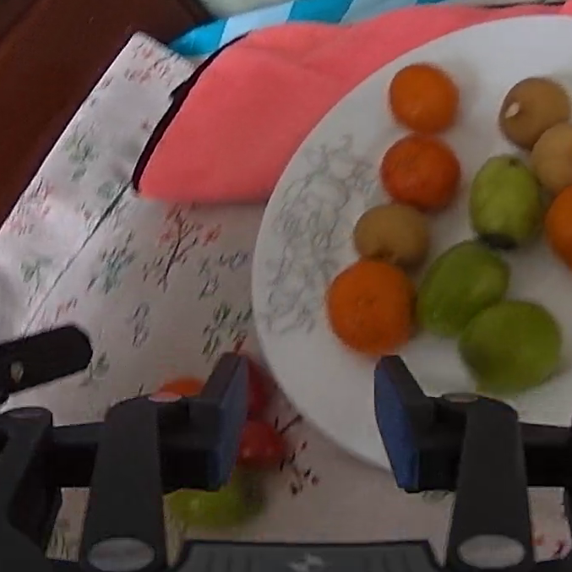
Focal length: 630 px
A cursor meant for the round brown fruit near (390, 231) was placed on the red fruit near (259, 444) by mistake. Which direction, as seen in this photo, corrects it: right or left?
right
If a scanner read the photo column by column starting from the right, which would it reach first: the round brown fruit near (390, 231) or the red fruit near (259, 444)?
the round brown fruit
